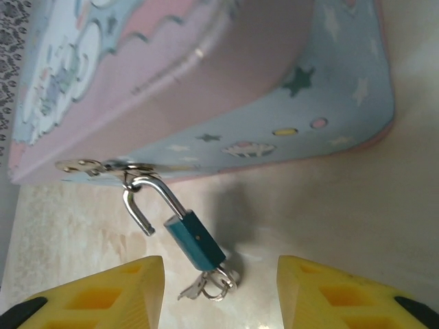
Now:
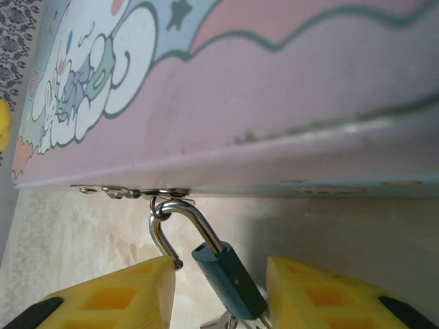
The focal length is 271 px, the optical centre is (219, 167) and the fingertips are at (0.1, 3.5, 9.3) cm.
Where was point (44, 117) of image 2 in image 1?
[32, 116]
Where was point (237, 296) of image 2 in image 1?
[199, 250]
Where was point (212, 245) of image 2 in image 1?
[177, 212]
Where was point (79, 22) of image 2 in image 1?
[55, 37]
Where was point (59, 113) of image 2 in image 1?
[43, 109]
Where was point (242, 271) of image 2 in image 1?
[202, 229]
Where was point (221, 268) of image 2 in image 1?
[184, 227]
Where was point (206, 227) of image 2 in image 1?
[171, 196]
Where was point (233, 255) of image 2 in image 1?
[194, 216]
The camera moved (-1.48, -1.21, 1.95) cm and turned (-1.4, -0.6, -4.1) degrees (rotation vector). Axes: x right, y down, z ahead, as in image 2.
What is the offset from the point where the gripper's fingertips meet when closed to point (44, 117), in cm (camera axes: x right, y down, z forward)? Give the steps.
In image 1: (32, 116)
Lens distortion: small
Corrected for the turn = (32, 116) rotated by (1.4, 0.6, 4.1) degrees = (39, 96)
Disparity in y = 96 - 117 = -21 px
Pixels from centre = 96 - 167 = -71 px
Depth = (focal length * move down - pixels from centre * move ahead) / disparity = (271 * (-1.21) - (-71) * 1.95) / (-21) = (-327.91 - (-138.45)) / (-21) = -189.46 / (-21) = 9.0 cm
Right of the camera = (x - centre x) * depth / focal length = (44 - 219) * 9.0 / 271 = -5.8 cm
Down from the camera = (y - centre y) * depth / focal length = (117 - 167) * 9.0 / 271 = -1.7 cm
From the fingertips = (right, down, depth) - fingertips = (-5.8, -1.7, 9.0) - (0.1, 3.5, 9.3) = (-5.9, -5.2, -0.3) cm
Would the fingertips close on that exact spot? no
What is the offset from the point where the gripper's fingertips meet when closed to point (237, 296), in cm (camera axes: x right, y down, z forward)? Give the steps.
In image 1: (199, 250)
Lens distortion: small
Corrected for the turn = (199, 250) rotated by (1.4, 0.6, 4.1) degrees = (196, 241)
Disparity in y = 241 - 296 = -55 px
Pixels from centre = 241 - 167 = 74 px
Depth = (focal length * move down - pixels from centre * move ahead) / disparity = (271 * (-1.21) - 74 * 1.95) / (-55) = (-327.91 - 144.3) / (-55) = -472.21 / (-55) = 8.6 cm
Right of the camera = (x - centre x) * depth / focal length = (237 - 219) * 8.6 / 271 = 0.6 cm
Down from the camera = (y - centre y) * depth / focal length = (296 - 167) * 8.6 / 271 = 4.1 cm
From the fingertips = (right, down, depth) - fingertips = (0.6, 4.1, 8.6) - (0.1, 3.5, 9.3) = (0.5, 0.6, -0.7) cm
Would the fingertips close on that exact spot? yes
